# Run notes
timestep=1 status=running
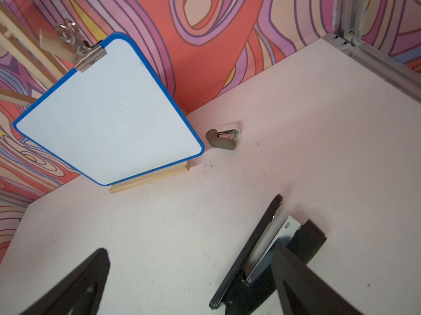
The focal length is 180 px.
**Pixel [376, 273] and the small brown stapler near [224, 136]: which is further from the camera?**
small brown stapler near [224, 136]

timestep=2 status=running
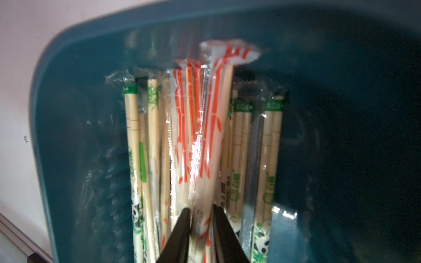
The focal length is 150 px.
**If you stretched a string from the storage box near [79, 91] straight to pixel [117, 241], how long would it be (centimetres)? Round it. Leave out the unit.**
12

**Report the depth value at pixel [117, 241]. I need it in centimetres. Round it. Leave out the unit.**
13

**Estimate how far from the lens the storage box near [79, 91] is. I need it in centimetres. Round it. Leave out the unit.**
8

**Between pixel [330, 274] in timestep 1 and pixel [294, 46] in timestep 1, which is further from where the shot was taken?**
pixel [294, 46] in timestep 1

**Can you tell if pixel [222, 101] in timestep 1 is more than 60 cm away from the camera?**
no

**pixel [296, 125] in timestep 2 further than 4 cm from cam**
yes

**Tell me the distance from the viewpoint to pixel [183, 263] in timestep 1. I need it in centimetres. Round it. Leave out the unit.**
28

